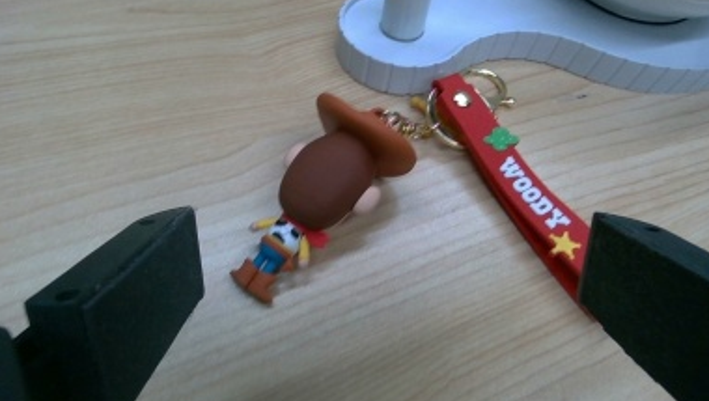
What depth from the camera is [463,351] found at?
0.129m

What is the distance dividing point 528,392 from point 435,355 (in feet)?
0.100

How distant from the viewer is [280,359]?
12.2 cm

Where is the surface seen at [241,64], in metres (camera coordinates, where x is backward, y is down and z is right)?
(-0.182, -0.061, -0.051)

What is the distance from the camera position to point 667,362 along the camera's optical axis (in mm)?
71

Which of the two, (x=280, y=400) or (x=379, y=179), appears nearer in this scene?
(x=280, y=400)

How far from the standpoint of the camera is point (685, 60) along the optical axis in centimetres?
19.3

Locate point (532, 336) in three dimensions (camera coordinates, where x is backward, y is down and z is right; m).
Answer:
(-0.134, 0.045, 0.059)

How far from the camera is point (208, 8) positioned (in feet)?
0.650

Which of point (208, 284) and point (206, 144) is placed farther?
point (206, 144)

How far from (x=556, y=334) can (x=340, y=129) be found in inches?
3.92

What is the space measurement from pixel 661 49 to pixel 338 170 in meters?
0.178

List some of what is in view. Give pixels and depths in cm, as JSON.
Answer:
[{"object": "wooden table", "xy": [94, 90], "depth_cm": 16.6}]

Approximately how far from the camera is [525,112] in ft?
0.605

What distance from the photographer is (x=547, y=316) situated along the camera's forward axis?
0.138 metres

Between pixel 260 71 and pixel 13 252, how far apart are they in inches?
4.47

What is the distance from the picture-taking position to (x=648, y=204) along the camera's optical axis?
0.166 metres

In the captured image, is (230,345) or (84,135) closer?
(230,345)
